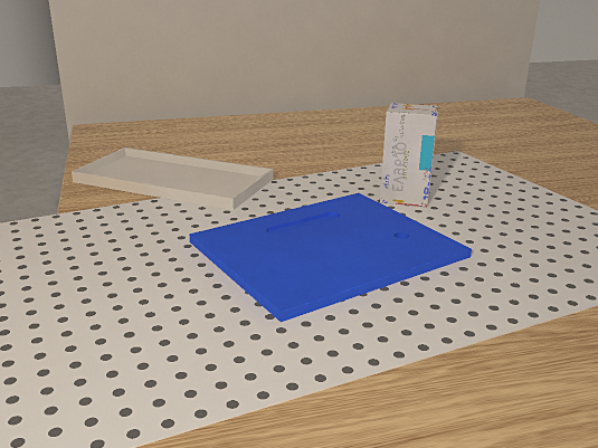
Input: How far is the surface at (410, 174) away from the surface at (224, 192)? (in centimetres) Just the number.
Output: 19.4
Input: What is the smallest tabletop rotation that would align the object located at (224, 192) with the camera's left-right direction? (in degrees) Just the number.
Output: 22
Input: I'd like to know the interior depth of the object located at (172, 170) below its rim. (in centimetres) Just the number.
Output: 1.0
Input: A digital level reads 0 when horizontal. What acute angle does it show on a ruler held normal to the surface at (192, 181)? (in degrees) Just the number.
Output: 90
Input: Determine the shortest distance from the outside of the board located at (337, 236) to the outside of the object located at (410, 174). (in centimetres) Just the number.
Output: 1.4
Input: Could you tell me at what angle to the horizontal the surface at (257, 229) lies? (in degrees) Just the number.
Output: 0
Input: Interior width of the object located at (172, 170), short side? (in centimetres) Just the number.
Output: 9.2
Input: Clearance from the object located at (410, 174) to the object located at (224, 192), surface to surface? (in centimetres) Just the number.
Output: 12.5
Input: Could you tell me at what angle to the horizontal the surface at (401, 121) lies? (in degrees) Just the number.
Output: 90
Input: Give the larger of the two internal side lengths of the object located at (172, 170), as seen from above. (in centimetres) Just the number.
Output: 19.4
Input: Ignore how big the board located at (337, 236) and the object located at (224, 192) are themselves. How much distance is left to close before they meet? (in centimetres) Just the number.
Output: 4.4
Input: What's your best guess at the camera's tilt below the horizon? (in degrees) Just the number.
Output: 24
